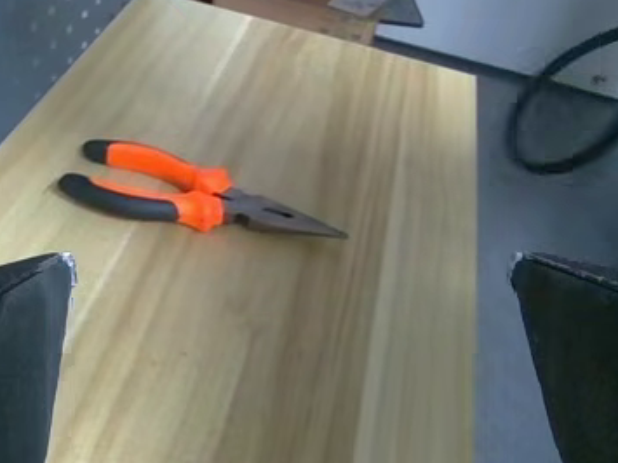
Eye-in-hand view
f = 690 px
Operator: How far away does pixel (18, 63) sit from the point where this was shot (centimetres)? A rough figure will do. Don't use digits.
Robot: Thirty-nine centimetres
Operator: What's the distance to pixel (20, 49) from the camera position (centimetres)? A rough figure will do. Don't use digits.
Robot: Thirty-eight centimetres
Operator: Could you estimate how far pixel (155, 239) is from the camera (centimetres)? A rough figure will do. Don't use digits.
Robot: Thirty-seven centimetres
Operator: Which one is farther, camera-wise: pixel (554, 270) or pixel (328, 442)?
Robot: Pixel (328, 442)
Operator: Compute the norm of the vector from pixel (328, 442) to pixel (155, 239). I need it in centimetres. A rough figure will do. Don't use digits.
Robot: Fourteen centimetres
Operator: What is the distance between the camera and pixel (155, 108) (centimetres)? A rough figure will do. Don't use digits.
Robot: Forty-five centimetres
